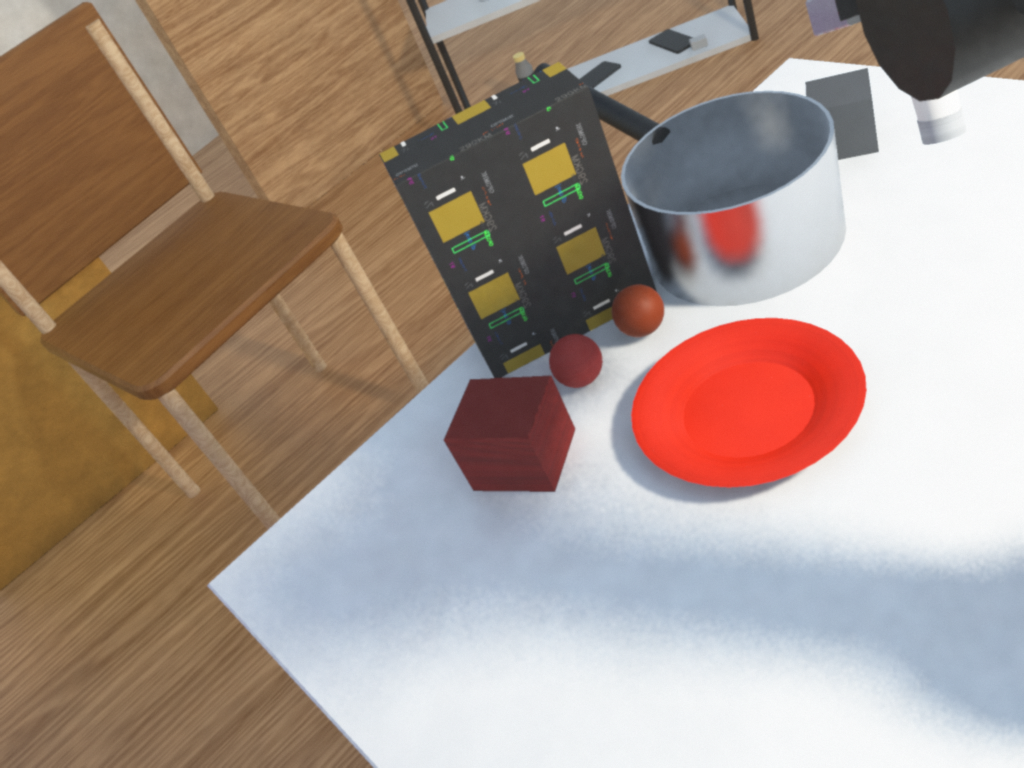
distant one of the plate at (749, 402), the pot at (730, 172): The pot.
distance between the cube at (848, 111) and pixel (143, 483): 1697 mm.
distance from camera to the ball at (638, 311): 768 mm.
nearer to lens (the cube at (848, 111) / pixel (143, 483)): The cube at (848, 111).
